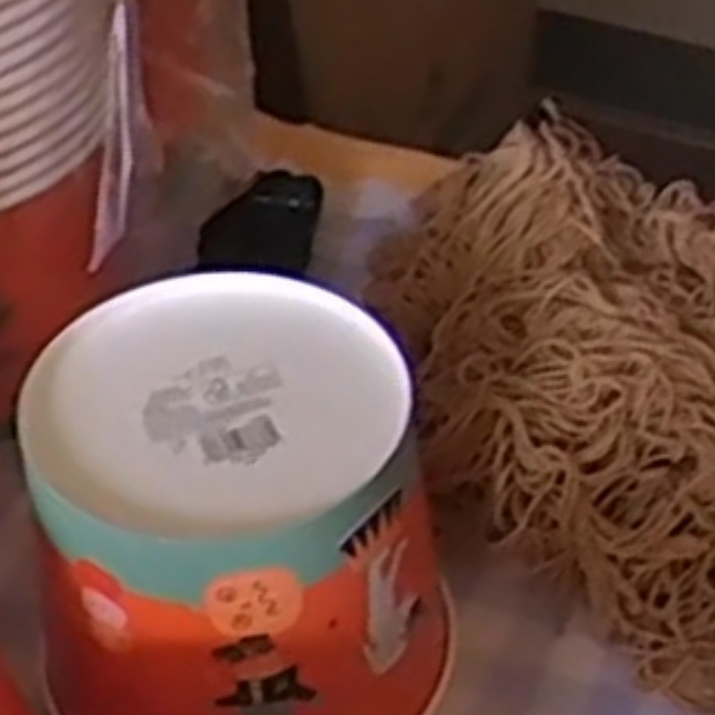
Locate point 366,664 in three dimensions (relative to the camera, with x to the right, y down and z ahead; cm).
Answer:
(0.3, 10.9, 51.0)

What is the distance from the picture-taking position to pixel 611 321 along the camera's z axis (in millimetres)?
636

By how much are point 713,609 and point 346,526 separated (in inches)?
7.24

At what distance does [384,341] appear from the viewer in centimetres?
52.0

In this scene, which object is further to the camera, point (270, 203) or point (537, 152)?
point (270, 203)

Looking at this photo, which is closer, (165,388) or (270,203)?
(165,388)

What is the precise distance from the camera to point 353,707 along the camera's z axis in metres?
0.52

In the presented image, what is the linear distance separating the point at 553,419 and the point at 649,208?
0.592 ft

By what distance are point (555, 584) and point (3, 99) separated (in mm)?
289

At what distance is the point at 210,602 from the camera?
0.47 m

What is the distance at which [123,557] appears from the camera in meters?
0.47

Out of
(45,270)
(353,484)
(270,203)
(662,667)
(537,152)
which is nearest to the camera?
(353,484)

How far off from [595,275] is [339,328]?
0.616 ft

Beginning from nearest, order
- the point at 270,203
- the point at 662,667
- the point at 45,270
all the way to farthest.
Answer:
the point at 662,667 → the point at 45,270 → the point at 270,203

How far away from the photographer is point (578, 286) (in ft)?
2.15

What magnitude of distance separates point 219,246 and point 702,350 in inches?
11.50

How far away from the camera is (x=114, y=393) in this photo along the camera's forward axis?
510 millimetres

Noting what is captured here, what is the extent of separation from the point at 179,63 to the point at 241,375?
10.57 inches

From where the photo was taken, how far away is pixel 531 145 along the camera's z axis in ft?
2.36

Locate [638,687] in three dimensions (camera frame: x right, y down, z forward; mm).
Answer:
(112, 132, 565)

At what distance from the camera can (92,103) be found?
602mm

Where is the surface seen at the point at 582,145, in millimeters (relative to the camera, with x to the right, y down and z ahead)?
(117, -109, 758)
